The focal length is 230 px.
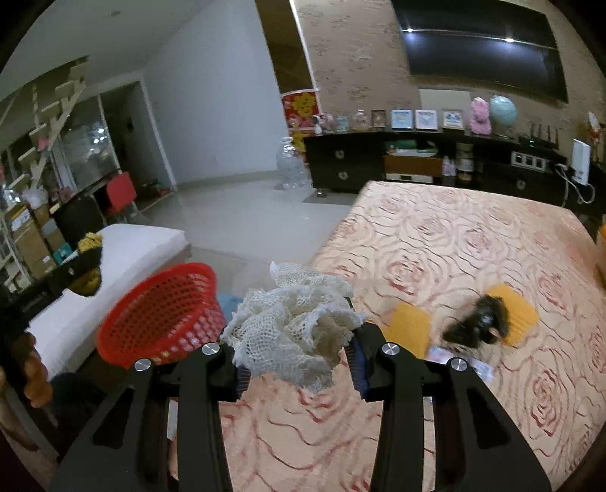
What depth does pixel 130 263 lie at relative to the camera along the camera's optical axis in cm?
47.6

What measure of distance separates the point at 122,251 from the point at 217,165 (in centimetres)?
235.5

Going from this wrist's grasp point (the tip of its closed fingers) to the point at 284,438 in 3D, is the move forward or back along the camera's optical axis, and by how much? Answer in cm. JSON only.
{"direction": "forward", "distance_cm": 3.4}

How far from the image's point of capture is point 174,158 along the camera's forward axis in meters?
2.976

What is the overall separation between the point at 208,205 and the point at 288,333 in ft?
7.489

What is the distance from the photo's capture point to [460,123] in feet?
2.986

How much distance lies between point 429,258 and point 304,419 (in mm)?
281

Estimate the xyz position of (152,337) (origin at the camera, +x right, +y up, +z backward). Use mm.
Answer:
(-261, -155, -329)

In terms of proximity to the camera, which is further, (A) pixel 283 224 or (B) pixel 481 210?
(A) pixel 283 224

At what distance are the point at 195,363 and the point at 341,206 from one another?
1437 mm

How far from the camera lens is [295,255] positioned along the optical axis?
1121 mm

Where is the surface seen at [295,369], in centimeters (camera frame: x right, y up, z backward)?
(-0.2, -4.2, -7.4)

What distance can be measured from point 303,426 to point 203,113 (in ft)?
9.586

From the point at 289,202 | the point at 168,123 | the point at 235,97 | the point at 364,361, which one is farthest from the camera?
the point at 168,123

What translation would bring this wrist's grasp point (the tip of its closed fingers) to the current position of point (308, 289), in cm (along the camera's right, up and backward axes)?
(0.2, 1.9, 2.7)

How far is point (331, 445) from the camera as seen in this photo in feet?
0.493

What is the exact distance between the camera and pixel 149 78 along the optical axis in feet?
7.294

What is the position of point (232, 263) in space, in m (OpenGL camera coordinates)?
(-0.362, -0.074, -1.192)

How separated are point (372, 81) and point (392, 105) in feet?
0.761

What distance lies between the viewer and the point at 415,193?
1.676 feet

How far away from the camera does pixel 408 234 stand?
0.384 metres

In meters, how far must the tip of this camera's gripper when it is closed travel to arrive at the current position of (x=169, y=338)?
0.158

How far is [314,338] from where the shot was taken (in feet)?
0.275

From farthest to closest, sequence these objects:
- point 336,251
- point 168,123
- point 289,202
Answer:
point 168,123, point 289,202, point 336,251

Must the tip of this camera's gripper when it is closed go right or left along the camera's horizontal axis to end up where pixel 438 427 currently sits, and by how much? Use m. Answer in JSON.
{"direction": "right", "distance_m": 0.044}

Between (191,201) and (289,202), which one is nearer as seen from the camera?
(289,202)

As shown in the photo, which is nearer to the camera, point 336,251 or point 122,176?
point 336,251
